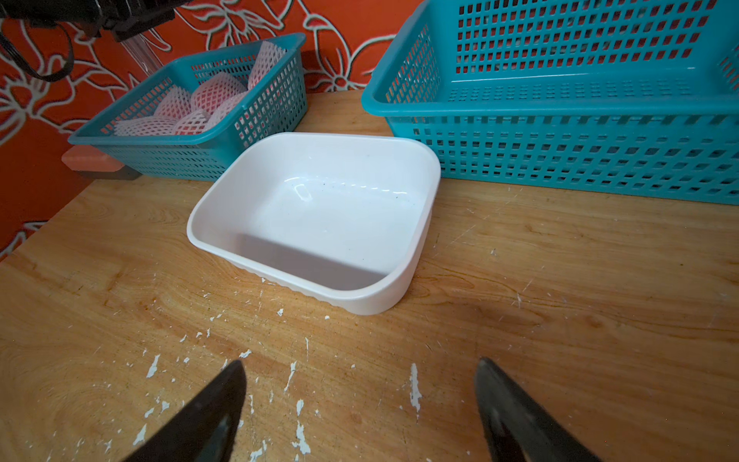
<question>Must the jaws be moved left so they line up with the teal basket at (565, 111)?</question>
<answer>nope</answer>
<question>how far in front of the tool tip is the teal basket at (565, 111), along the approach
Tell me briefly.</question>
<answer>12.4 cm.</answer>
<question>up/down in my cam frame to face the teal basket at (565, 111)
Answer in a sentence.</question>
<answer>I'd say up.</answer>
<question>State the distance between the gripper fingertips and the white tray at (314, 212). Answer in a sentence.</question>
<answer>I'd put it at 24.9 cm.</answer>
